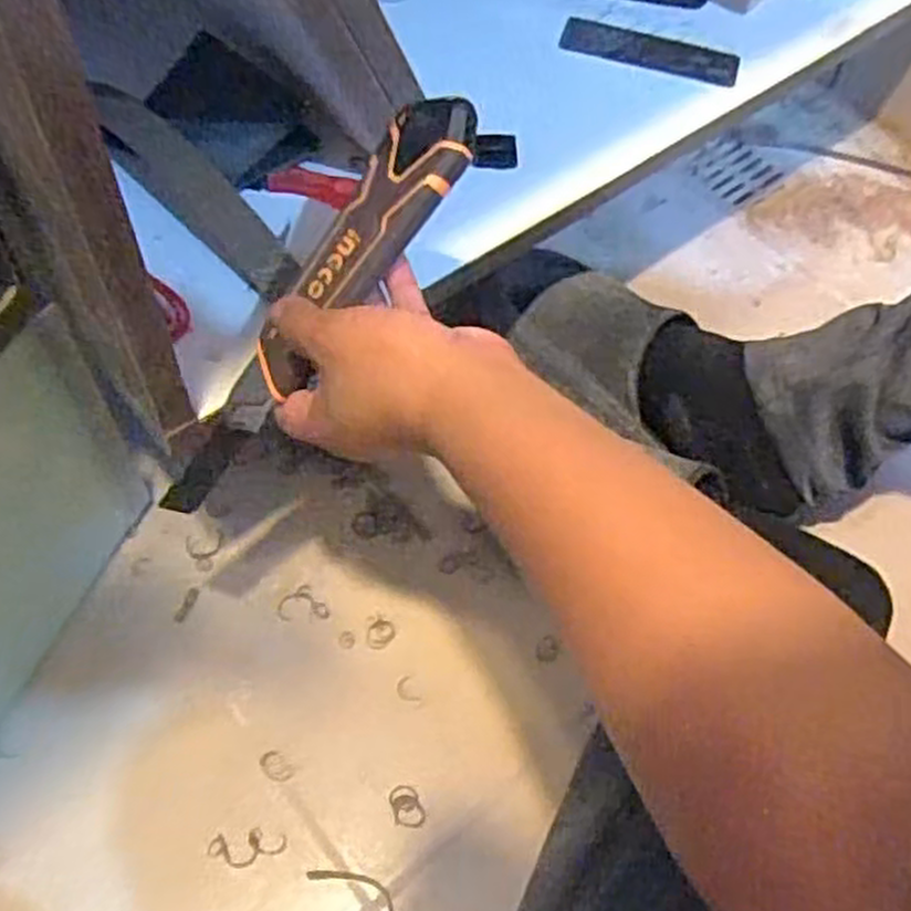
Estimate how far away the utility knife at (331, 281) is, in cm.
45.4
